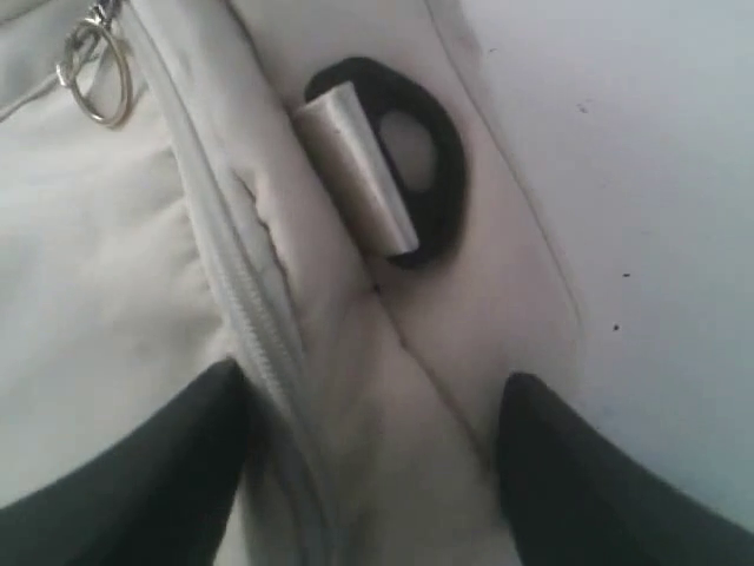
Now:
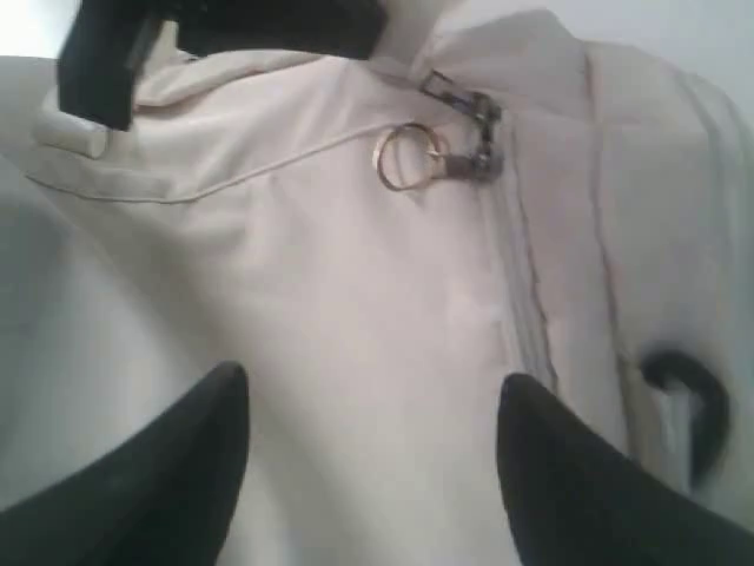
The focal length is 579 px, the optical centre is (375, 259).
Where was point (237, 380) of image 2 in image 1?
on the gripper
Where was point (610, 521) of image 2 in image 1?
on the gripper
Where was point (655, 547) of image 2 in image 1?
on the gripper
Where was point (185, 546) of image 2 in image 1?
on the gripper
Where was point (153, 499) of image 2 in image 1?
on the gripper
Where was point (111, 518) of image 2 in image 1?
on the gripper
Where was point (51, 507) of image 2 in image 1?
on the gripper
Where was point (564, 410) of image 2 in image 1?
on the gripper
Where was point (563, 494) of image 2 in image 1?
on the gripper
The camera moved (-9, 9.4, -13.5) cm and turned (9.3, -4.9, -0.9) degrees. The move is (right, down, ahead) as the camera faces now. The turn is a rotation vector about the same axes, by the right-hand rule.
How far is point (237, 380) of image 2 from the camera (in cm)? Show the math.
Same point in image 1: it moves with the camera, so can't triangulate
Depth: about 10.7 cm
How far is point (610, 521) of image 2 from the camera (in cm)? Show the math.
Same point in image 1: it moves with the camera, so can't triangulate
Depth: about 7.0 cm
